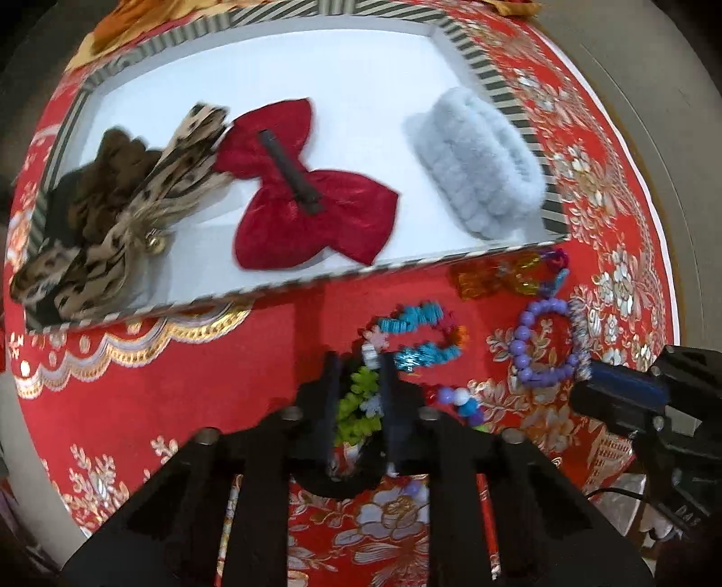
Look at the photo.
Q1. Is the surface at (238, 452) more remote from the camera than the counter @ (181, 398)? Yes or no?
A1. No.

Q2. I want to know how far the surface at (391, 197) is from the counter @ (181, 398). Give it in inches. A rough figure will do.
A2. Approximately 5 inches.

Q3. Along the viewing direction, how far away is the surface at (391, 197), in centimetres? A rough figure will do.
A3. That's 12 centimetres.

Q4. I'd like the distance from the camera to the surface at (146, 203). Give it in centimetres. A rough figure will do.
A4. Somewhere near 9 centimetres.

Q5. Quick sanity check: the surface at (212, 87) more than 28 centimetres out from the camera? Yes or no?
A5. No.

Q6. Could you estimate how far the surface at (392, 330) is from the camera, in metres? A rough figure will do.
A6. Its depth is about 0.12 metres.

